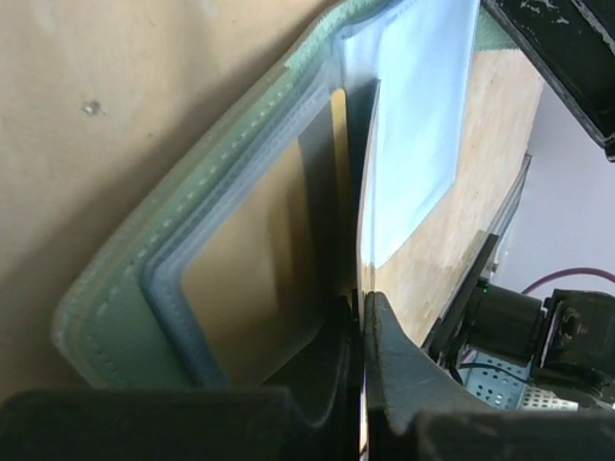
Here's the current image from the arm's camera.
Question: Which one is more in the foreground, the spot at pixel (570,358) or the spot at pixel (551,179)?
Answer: spot at pixel (570,358)

Question: Give me the range from the camera to the spot at pixel (69,118). Answer in millimetres. Digits only.
Answer: 66

Question: The spot at pixel (500,28) vs the spot at pixel (45,40): is the first one farther from the camera?
Answer: yes

